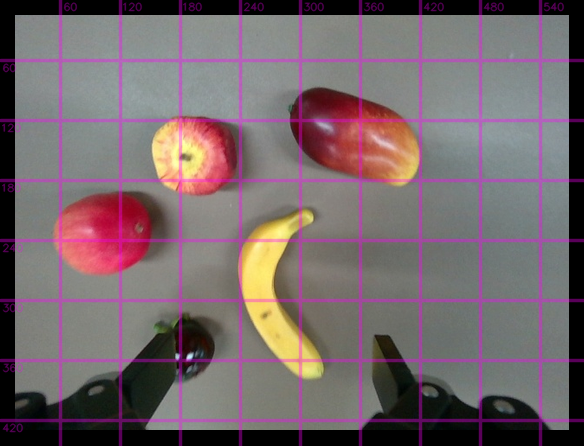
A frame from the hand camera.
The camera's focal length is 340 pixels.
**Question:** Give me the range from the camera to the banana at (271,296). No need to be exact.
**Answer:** about 33 centimetres

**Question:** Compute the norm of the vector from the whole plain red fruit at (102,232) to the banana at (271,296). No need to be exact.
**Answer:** about 16 centimetres

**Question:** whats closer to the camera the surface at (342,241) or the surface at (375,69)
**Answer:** the surface at (375,69)

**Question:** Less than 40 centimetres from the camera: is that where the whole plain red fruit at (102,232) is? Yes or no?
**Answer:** yes

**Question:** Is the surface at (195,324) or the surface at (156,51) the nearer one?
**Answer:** the surface at (156,51)

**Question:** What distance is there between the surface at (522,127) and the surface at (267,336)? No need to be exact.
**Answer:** about 32 centimetres

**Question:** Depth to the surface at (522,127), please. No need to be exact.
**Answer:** about 32 centimetres

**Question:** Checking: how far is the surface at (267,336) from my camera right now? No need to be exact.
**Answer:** about 34 centimetres

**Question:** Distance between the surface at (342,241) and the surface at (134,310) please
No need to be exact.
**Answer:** about 24 centimetres

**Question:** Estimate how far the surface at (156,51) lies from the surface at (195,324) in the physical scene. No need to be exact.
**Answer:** about 28 centimetres

